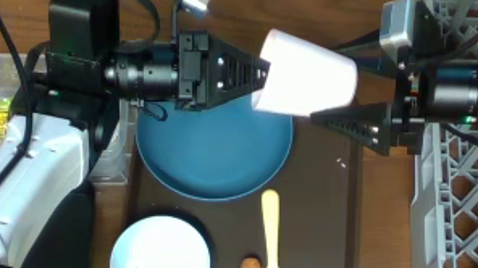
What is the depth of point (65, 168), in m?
0.589
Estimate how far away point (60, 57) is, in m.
0.637
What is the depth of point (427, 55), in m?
0.648
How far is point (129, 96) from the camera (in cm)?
69.1
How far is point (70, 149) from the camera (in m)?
0.589
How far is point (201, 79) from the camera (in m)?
0.683
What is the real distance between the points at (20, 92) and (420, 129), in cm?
35.2
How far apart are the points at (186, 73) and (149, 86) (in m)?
0.040
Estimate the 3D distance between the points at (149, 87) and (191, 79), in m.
0.044
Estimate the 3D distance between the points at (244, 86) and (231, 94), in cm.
1.6
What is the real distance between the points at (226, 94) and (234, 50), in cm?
4.1
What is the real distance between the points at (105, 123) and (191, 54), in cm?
10.0
